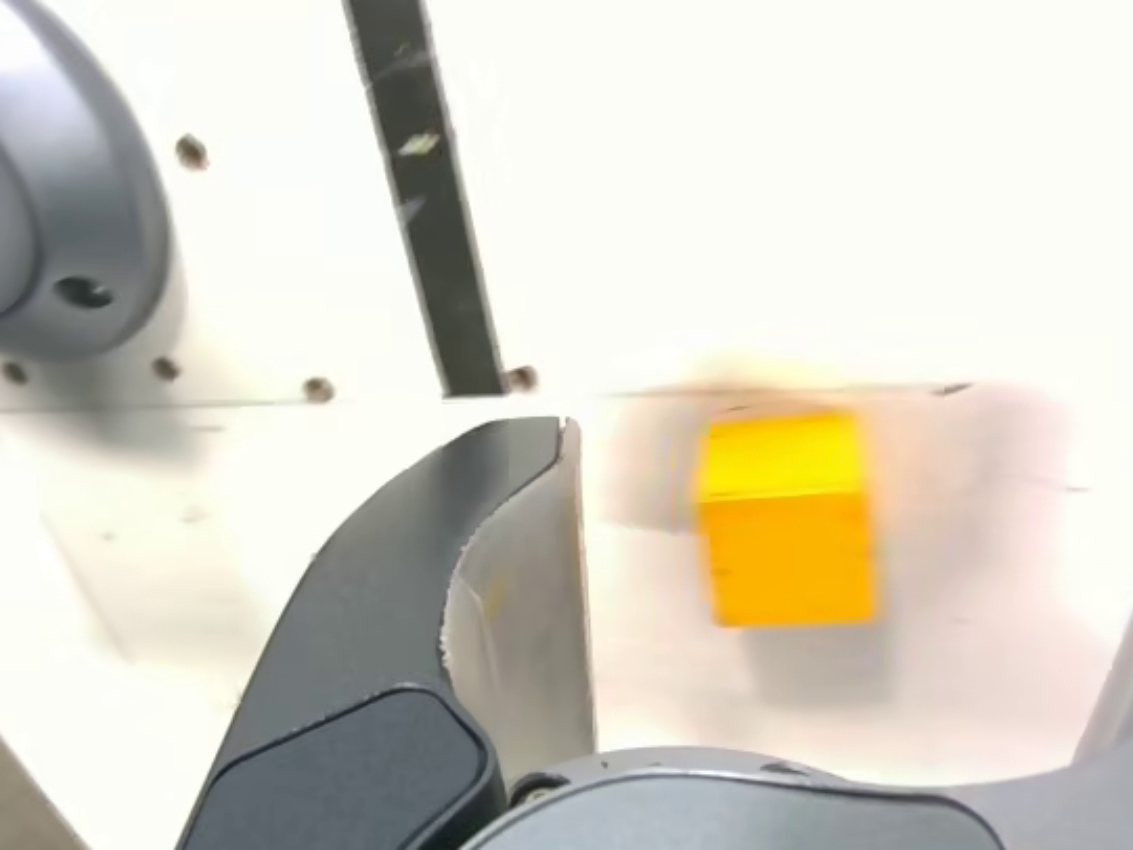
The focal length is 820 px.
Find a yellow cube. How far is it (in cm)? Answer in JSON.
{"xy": [782, 497], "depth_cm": 19.0}
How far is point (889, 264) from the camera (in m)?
0.19
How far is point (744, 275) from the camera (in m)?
0.20
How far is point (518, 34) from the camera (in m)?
0.18
